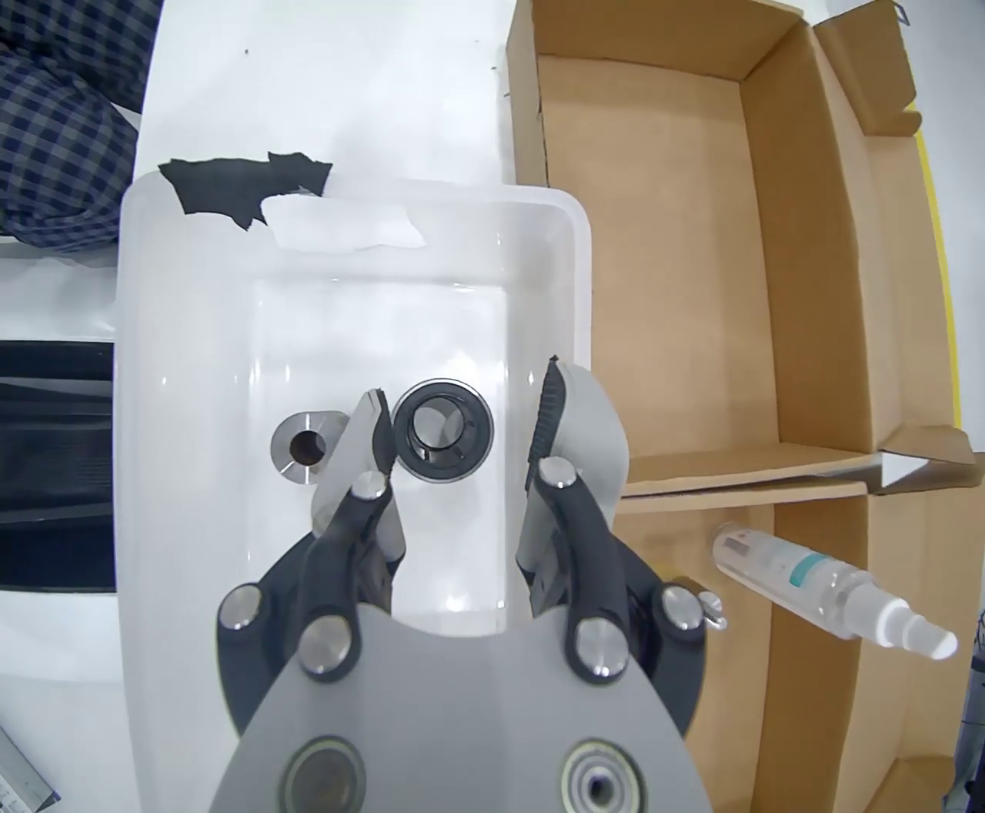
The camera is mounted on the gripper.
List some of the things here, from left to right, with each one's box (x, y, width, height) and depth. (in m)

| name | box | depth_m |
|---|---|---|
| white plastic bin | [115, 172, 476, 641] | 0.231 |
| small metal part | [219, 584, 43, 47] | 0.068 |
| small metal part | [270, 411, 79, 73] | 0.196 |
| small metal part | [297, 615, 55, 60] | 0.056 |
| small metal part | [392, 379, 102, 104] | 0.187 |
| black ring | [393, 381, 99, 101] | 0.184 |
| brown cardboard box | [507, 0, 478, 813] | 0.282 |
| small metal part | [538, 457, 39, 31] | 0.090 |
| small metal part | [575, 617, 55, 61] | 0.056 |
| small metal part | [661, 584, 43, 47] | 0.067 |
| clear spray bottle | [713, 524, 245, 136] | 0.178 |

